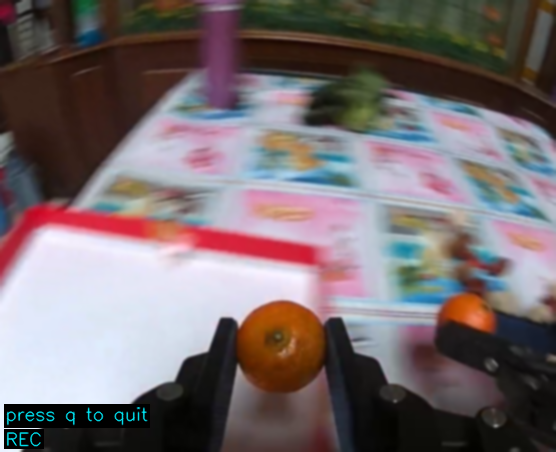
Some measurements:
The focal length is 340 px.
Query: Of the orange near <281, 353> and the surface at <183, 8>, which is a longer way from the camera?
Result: the surface at <183, 8>
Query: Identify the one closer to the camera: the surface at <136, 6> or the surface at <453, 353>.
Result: the surface at <453, 353>
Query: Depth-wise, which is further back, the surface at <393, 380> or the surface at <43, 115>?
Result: the surface at <43, 115>
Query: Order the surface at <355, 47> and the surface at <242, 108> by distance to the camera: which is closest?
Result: the surface at <242, 108>
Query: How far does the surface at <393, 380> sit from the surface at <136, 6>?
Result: approximately 1481 mm
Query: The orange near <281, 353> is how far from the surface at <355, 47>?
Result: approximately 1271 mm
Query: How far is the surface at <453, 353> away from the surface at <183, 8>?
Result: approximately 1377 mm
